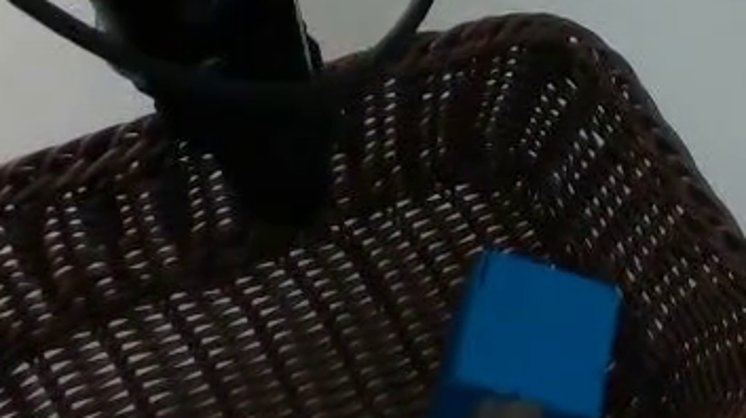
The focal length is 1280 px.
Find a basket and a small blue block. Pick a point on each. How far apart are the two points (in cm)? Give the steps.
Basket: pixel (108, 393), depth ≈ 49.1 cm
Small blue block: pixel (554, 313), depth ≈ 47.1 cm
Gap across the image ≈ 17.1 cm
Depth gap = 49.1 - 47.1 = 2.0 cm
Total distance = sqrt(gap across the image^2 + depth gap^2) = sqrt(17.1^2 + 2.0^2) = 17.2 cm
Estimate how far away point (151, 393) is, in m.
0.494
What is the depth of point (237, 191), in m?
0.449
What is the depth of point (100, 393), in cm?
49.1
